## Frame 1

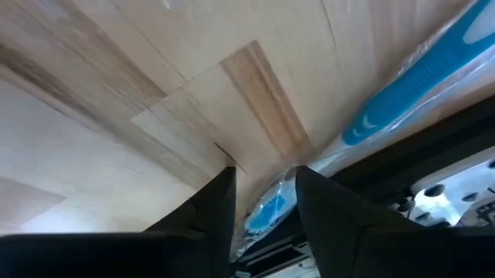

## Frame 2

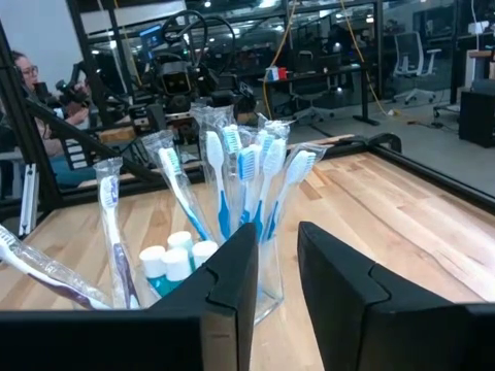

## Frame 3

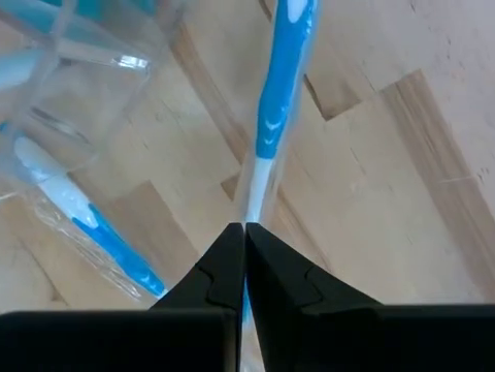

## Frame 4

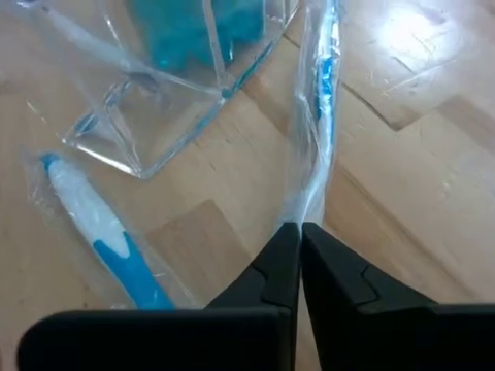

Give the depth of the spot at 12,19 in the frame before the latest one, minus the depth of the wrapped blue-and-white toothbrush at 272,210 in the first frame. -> 2.4 centimetres
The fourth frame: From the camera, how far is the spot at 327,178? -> 14.2 centimetres
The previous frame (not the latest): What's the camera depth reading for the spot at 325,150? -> 16.0 centimetres
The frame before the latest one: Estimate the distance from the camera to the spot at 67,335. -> 3.1 centimetres
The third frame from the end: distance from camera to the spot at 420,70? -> 480.0 centimetres
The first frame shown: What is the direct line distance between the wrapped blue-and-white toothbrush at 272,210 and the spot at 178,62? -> 8.9 centimetres
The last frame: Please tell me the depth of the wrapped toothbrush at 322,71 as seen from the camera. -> 17.3 centimetres
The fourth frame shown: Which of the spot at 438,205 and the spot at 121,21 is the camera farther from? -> the spot at 121,21
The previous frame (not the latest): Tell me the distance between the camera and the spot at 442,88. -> 15.1 centimetres
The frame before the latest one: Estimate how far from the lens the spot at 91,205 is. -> 17.2 centimetres
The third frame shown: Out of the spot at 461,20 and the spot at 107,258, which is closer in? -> the spot at 461,20
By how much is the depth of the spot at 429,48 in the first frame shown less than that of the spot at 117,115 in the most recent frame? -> 8.9 centimetres
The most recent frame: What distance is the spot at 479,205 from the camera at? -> 12.8 centimetres
